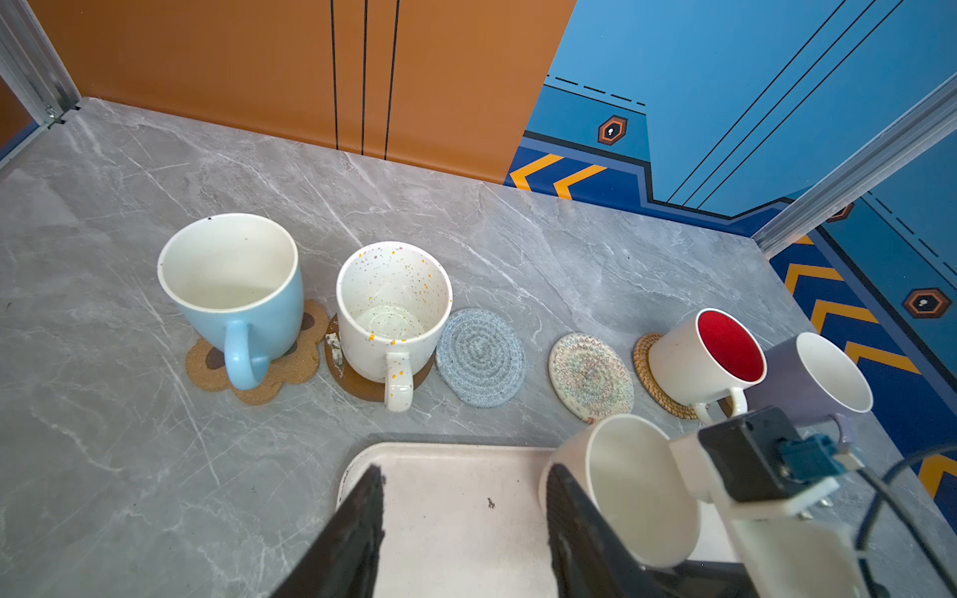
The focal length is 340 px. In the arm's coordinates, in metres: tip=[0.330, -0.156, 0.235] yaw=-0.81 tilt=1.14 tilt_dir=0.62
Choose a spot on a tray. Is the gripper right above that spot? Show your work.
Tray: at (463, 520)
Going straight down, the gripper lands at: (381, 538)
Gap right in the picture ≈ 0.065 m
Gap up in the picture ≈ 0.012 m
Picture right, in the arm's axes = (cos(yaw), sin(yaw)) = (cos(-0.81), sin(-0.81)) = (0.689, -0.724)
Picture up, in the arm's axes = (-sin(yaw), cos(yaw)) = (0.724, 0.689)
Move = gap right × picture right + gap up × picture up = 0.065 × (0.689, -0.724) + 0.012 × (0.724, 0.689) = (0.053, -0.039) m
New position = tip + move = (0.330, -0.156) + (0.053, -0.039) = (0.383, -0.195) m
Length of the move = √(0.053² + (-0.039)²) = 0.066 m
Lined up (within 0.02 m)? 0.066 ≥ 0.02, so no
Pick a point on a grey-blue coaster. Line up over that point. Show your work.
Grey-blue coaster: at (480, 352)
Going straight down, the gripper lands at: (381, 538)
Gap right in the picture ≈ 0.082 m
Gap up in the picture ≈ 0.158 m
Picture right, in the arm's axes = (cos(yaw), sin(yaw)) = (cos(-0.81), sin(-0.81)) = (0.689, -0.724)
Picture up, in the arm's axes = (-sin(yaw), cos(yaw)) = (0.724, 0.689)
Move = gap right × picture right + gap up × picture up = 0.082 × (0.689, -0.724) + 0.158 × (0.724, 0.689) = (0.171, 0.049) m
New position = tip + move = (0.330, -0.156) + (0.171, 0.049) = (0.501, -0.107) m
Length of the move = √(0.171² + 0.049²) = 0.178 m
Lined up before the move (within 0.02 m)? 0.178 ≥ 0.02, so no
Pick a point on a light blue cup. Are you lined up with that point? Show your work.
Light blue cup: at (227, 268)
Going straight down, the gripper lands at: (381, 538)
Gap right in the picture ≈ -0.154 m
Gap up in the picture ≈ 0.166 m
Picture right, in the arm's axes = (cos(yaw), sin(yaw)) = (cos(-0.81), sin(-0.81)) = (0.689, -0.724)
Picture up, in the arm's axes = (-sin(yaw), cos(yaw)) = (0.724, 0.689)
Move = gap right × picture right + gap up × picture up = -0.154 × (0.689, -0.724) + 0.166 × (0.724, 0.689) = (0.014, 0.226) m
New position = tip + move = (0.330, -0.156) + (0.014, 0.226) = (0.344, 0.070) m
Length of the move = √(0.014² + 0.226²) = 0.226 m
Lined up (within 0.02 m)? 0.226 ≥ 0.02, so no
